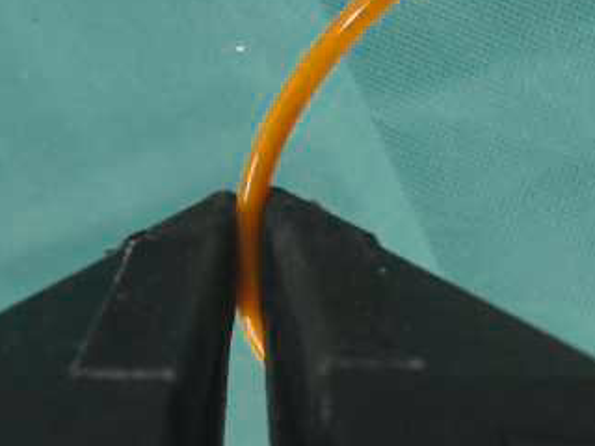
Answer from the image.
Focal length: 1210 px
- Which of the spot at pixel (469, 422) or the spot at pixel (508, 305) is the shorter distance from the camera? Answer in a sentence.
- The spot at pixel (469, 422) and the spot at pixel (508, 305) differ in depth, and the closer of them is the spot at pixel (469, 422).
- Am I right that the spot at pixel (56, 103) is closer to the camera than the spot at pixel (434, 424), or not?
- no
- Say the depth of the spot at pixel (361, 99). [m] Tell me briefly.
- The depth of the spot at pixel (361, 99) is 0.286 m.
